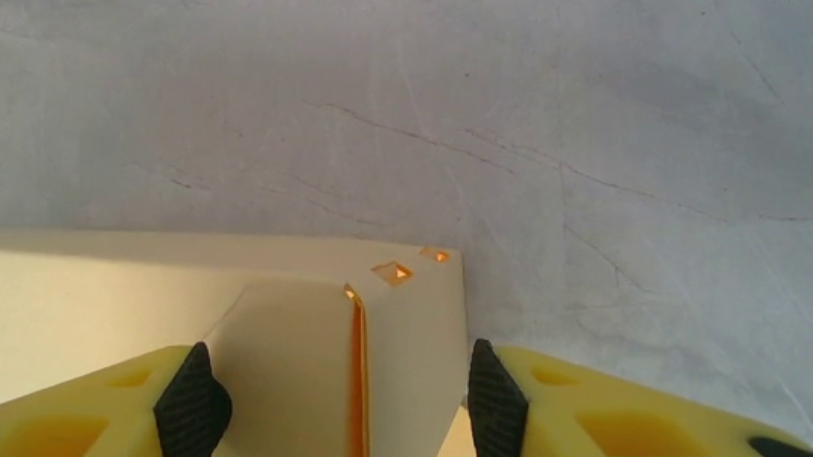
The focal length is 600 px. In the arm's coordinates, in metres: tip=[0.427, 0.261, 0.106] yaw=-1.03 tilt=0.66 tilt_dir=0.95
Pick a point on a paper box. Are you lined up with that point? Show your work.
Paper box: pixel (337, 341)
Where the gripper would land if lowered straight down: (341, 378)
Offset right in the image ≈ 0.001 m
Offset up in the image ≈ 0.006 m
Image right, in the arm's axes = (cos(yaw), sin(yaw)) = (cos(-1.03), sin(-1.03)) = (0.515, -0.857)
Image up, in the arm's axes = (-sin(yaw), cos(yaw)) = (0.857, 0.515)
Move = offset right * image right + offset up * image up = 0.001 * (0.515, -0.857) + 0.006 * (0.857, 0.515) = (0.006, 0.002) m
Goal = tip + move = (0.427, 0.261) + (0.006, 0.002) = (0.433, 0.263) m
Length of the move = sqrt(0.006^2 + 0.002^2) = 0.006 m
Lined up (within 0.02 m)? 0.006 < 0.02, so yes
